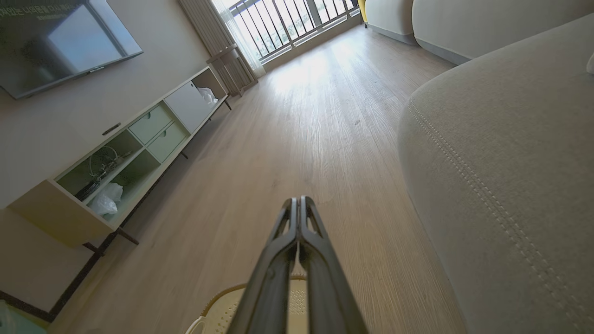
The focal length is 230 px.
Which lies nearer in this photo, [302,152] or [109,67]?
[302,152]

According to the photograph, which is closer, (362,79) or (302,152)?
(302,152)

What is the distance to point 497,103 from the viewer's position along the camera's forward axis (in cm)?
26.1

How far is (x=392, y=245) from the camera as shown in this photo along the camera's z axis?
56.4cm

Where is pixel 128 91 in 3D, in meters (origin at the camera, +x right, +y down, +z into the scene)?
(-1.314, -0.587, 1.767)

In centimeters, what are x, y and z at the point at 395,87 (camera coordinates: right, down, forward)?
(50.7, -40.4, 117.0)

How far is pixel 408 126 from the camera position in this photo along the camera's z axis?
0.38m

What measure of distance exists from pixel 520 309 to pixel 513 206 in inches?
3.22

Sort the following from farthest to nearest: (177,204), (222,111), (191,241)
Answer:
(222,111) > (177,204) > (191,241)

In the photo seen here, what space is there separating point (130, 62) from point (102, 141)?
1.04 meters

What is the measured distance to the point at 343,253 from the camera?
1.990 feet

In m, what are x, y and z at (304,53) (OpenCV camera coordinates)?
(0.111, -1.532, 3.094)

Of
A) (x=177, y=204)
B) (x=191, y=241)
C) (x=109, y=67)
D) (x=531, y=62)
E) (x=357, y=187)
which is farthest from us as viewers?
(x=109, y=67)

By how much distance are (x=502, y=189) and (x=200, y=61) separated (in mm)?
3224

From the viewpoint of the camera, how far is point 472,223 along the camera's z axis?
23.5 centimetres

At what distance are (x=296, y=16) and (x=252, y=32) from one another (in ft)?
2.07

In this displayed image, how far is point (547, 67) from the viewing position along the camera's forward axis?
253mm

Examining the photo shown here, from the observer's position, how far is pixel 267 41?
3.18 meters

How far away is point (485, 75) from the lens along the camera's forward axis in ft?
1.01

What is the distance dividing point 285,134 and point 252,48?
236.6cm

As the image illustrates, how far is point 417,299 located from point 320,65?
7.066 ft

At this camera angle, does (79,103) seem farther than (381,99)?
Yes

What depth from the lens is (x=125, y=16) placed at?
1.96 metres
